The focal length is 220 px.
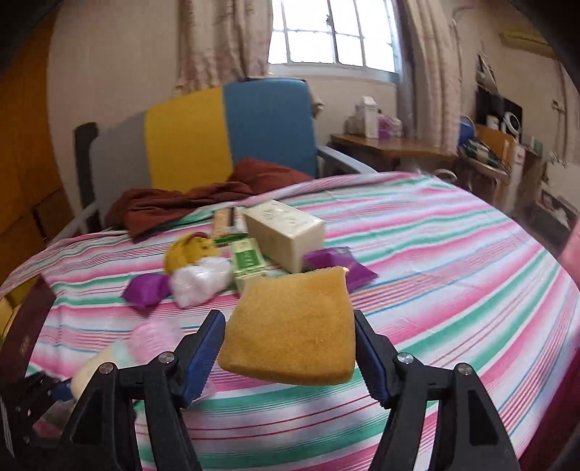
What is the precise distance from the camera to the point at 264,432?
0.366 ft

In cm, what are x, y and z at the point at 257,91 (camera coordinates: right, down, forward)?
(-11.9, -70.8, 78.0)

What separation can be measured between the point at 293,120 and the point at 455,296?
36.19 inches

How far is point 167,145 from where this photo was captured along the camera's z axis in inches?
30.94

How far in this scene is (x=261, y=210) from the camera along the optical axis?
0.28 metres

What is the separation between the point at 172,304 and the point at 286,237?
146 millimetres

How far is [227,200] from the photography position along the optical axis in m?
0.41

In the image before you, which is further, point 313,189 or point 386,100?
point 386,100

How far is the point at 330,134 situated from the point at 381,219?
1.07 m

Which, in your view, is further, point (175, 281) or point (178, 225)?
point (178, 225)

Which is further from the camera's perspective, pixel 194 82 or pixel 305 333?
pixel 194 82

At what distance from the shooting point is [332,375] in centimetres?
8.5

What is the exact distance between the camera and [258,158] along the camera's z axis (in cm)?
87.6

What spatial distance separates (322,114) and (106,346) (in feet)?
4.46

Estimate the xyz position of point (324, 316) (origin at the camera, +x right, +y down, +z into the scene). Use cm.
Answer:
(1.9, 3.0, 10.2)

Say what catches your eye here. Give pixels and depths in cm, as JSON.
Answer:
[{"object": "yellow sponge", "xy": [290, 326], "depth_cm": 10.3}]

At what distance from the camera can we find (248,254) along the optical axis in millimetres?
240

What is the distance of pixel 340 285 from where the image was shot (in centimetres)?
11.2
